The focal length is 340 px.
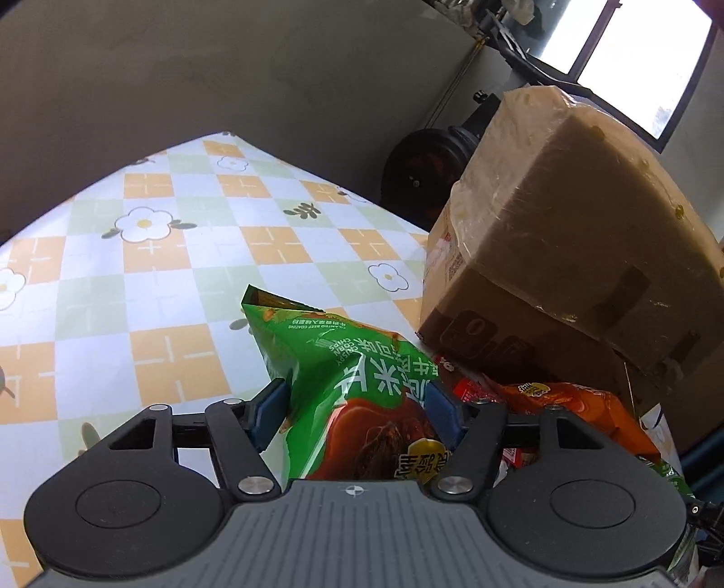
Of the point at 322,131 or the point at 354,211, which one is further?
the point at 322,131

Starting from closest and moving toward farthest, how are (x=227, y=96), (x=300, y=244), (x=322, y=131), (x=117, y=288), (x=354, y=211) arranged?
(x=117, y=288) → (x=300, y=244) → (x=354, y=211) → (x=227, y=96) → (x=322, y=131)

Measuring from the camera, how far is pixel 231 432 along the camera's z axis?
8.1 centimetres

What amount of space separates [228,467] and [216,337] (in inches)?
5.98

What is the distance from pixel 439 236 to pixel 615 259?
19.7cm

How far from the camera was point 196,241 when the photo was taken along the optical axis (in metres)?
0.26

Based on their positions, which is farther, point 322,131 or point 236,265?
point 322,131

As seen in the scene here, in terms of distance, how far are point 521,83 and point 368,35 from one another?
537 mm

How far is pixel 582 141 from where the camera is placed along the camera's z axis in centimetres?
14.9

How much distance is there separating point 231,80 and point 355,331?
1001 millimetres

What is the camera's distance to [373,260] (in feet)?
1.10

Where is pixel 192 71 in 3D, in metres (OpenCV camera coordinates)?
(-0.451, -0.646, 0.698)

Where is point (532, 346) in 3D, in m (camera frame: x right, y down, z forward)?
(0.139, 0.032, 0.244)

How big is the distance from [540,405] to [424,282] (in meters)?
0.17

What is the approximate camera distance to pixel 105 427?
0.438ft

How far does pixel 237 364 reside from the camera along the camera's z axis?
0.649 ft

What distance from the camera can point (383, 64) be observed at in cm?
101.8

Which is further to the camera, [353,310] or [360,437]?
[353,310]

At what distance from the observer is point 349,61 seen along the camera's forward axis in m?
0.94

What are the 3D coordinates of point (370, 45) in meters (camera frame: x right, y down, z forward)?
(0.048, -0.895, 0.927)

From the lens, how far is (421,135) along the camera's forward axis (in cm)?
117.2

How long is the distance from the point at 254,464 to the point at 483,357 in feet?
0.76

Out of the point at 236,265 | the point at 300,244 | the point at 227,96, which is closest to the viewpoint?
the point at 236,265
